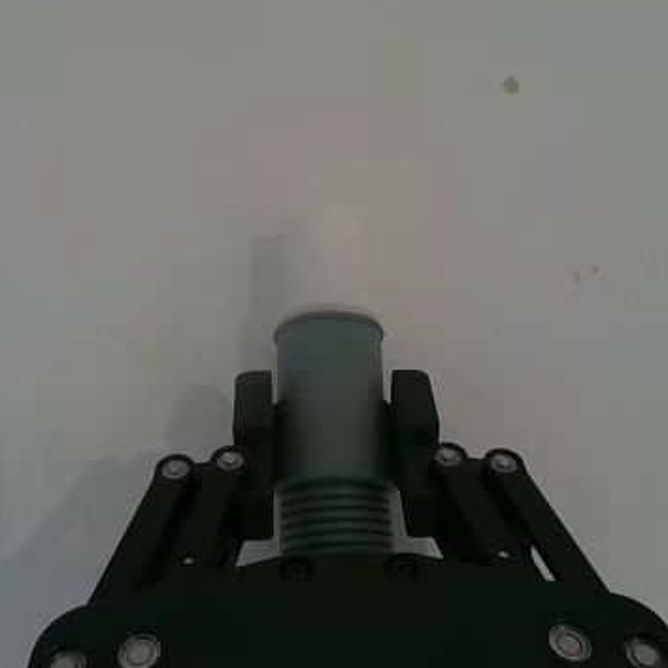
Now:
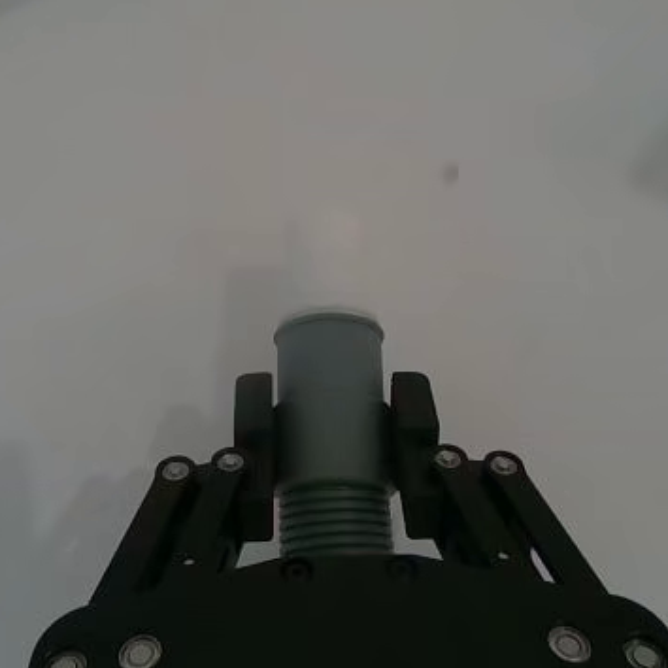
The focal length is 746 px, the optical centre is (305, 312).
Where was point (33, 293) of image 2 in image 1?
[57, 164]
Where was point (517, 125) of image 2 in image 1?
[586, 32]
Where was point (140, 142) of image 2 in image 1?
[178, 16]
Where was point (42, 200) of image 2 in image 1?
[69, 69]
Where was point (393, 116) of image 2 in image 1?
[454, 11]
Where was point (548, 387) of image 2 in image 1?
[612, 300]
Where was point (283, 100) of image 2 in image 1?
out of view
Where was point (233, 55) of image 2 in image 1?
out of view
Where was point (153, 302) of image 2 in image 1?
[190, 183]
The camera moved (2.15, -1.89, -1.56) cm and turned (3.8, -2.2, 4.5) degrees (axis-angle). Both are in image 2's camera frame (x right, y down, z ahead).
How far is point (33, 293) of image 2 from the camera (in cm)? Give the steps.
Match in image 1: (57, 164)
Lens distortion: small
Corrected for the turn = (57, 164) rotated by (-3.8, 2.2, -4.5) degrees = (82, 235)
Parallax in y = 235 - 293 = -58 px
Pixels from centre = 235 - 312 = -77 px
Depth = (focal length * move down - pixels from centre * move ahead) / parallax = (746 * (-1.89) - (-77) * (-1.56)) / (-58) = (-1409.94 - 120.12) / (-58) = -1530.06 / (-58) = 26.4 cm
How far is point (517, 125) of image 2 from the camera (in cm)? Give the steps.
Match in image 1: (586, 32)
Lens distortion: small
Corrected for the turn = (586, 32) rotated by (-3.8, 2.2, -4.5) degrees = (591, 62)
Parallax in x = 591 - 517 = 74 px
Pixels from centre = 591 - 305 = 286 px
Depth = (focal length * move right - pixels from centre * move ahead) / parallax = (746 * 2.15 - 286 * (-1.56)) / 74 = (1603.9 - (-446.16)) / 74 = 2050.06 / 74 = 27.7 cm
